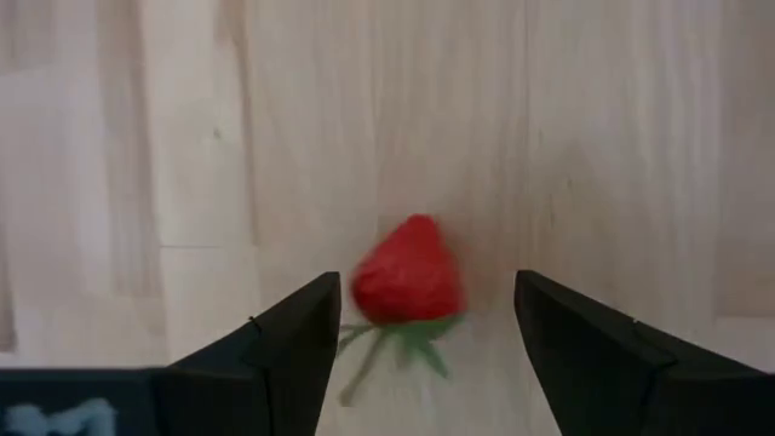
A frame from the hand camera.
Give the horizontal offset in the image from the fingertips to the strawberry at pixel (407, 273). 0.6 cm left.
